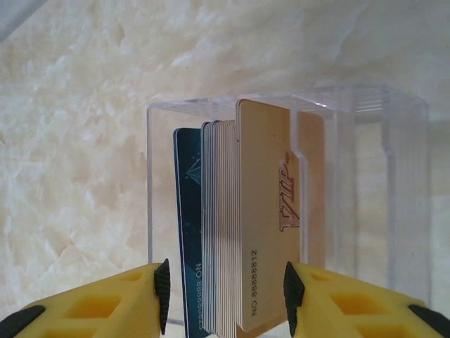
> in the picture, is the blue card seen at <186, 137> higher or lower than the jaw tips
higher
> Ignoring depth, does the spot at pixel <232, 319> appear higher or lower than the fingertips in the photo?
lower
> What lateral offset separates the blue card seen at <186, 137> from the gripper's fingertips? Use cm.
left by 1.6
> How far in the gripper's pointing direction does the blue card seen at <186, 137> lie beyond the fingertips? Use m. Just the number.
0.036
